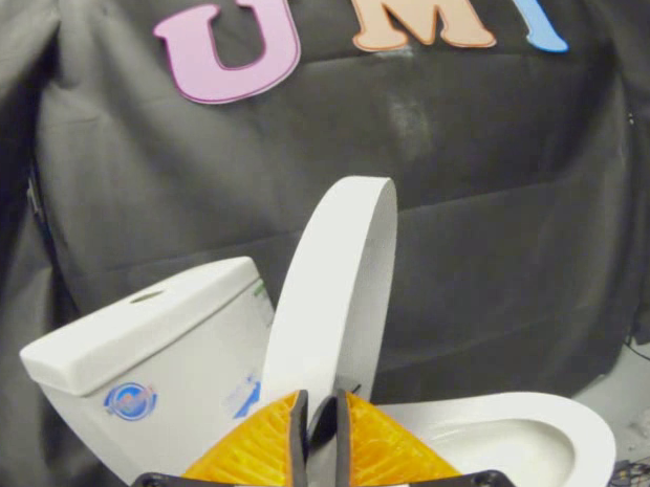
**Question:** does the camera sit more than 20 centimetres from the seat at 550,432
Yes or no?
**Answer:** Yes

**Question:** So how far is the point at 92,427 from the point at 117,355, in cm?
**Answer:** Approx. 8.4 centimetres

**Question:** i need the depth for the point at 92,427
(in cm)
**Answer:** Approx. 19.7 centimetres

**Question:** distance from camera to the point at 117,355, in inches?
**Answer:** Approx. 8.9 inches

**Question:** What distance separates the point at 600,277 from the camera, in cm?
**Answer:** Approx. 70.2 centimetres

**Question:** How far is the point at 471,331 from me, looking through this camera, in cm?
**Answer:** Approx. 71.6 centimetres

